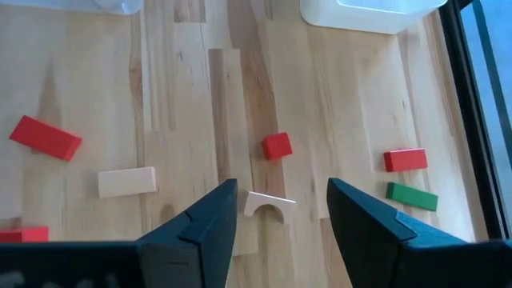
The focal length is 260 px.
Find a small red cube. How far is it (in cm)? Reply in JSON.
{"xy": [276, 144], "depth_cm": 33.0}
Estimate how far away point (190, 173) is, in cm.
33.2
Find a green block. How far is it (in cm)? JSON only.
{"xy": [404, 194], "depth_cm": 37.3}
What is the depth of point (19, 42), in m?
0.32
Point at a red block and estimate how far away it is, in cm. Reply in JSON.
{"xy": [38, 135], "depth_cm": 29.1}
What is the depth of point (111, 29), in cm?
34.0
